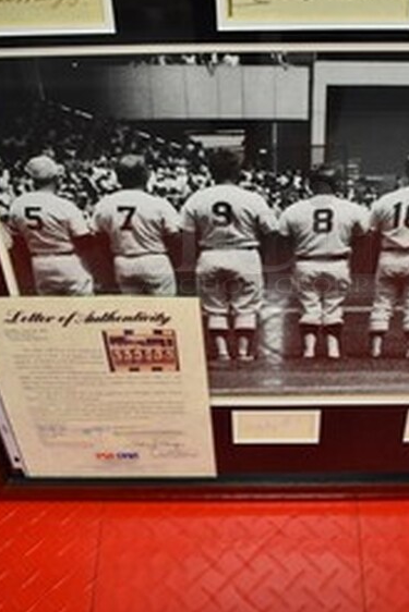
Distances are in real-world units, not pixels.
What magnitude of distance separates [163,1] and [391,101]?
170 mm

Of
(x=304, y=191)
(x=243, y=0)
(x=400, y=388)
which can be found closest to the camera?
(x=243, y=0)

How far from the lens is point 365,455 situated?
3.03 feet

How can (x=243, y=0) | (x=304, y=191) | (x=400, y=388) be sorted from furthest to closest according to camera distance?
(x=400, y=388) > (x=304, y=191) > (x=243, y=0)

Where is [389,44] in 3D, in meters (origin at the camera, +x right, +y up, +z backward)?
(0.12, 0.17, -0.58)

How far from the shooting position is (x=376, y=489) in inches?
37.4

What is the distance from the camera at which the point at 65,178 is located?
0.67 metres

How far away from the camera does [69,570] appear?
93cm

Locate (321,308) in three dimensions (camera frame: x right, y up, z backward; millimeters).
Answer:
(99, -2, -775)

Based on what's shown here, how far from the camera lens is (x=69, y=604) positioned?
2.96 feet

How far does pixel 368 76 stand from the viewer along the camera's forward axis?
60cm

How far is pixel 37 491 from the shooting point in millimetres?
966

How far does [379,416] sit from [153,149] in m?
0.37

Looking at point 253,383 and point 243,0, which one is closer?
point 243,0

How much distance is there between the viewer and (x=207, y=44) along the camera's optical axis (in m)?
0.59

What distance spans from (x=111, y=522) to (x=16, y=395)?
187 millimetres

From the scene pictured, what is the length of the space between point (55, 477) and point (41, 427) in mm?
85

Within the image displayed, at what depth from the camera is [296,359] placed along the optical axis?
2.72ft

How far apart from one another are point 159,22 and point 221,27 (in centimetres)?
4

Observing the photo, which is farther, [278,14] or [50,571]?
[50,571]

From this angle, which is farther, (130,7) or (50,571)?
(50,571)

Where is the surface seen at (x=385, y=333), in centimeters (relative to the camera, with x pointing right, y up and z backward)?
(16, -2, -80)

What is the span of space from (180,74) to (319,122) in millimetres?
103
